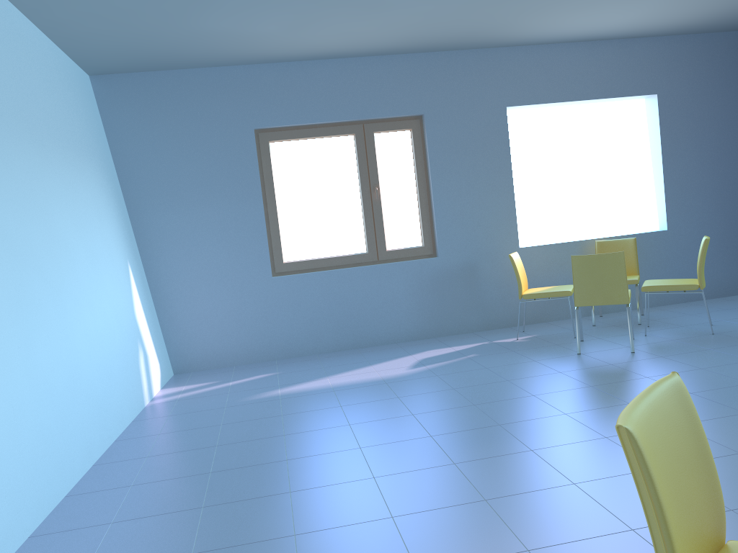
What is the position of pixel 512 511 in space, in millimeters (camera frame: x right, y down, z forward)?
(506, 828, 2249)

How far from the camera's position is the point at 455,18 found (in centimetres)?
469

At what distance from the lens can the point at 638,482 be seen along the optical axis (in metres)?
0.99

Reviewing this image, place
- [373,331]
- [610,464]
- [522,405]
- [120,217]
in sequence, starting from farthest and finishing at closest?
[373,331]
[120,217]
[522,405]
[610,464]

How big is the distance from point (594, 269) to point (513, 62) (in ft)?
7.49

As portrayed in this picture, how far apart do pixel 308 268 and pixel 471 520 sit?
3.57 m

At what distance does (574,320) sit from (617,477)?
3549 millimetres

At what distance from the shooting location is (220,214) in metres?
5.35

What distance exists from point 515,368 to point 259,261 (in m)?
2.35

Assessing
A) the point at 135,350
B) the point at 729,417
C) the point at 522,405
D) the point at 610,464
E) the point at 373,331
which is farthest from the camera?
the point at 373,331

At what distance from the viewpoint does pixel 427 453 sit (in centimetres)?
290

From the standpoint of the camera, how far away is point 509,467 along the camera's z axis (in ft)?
8.65

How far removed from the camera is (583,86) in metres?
5.81

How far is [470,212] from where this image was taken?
570 cm

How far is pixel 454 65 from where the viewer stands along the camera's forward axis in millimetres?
5603

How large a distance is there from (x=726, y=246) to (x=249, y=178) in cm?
454

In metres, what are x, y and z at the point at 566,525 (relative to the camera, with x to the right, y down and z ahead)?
(0.65, 0.82, 2.11)

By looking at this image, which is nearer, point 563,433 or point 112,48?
point 563,433

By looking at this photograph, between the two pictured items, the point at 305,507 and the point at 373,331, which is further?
the point at 373,331

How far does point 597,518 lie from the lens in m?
2.14

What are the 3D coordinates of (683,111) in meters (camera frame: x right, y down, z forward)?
(2.94, -1.54, 5.98)

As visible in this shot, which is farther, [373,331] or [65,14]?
[373,331]

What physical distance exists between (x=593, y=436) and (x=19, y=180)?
113 inches
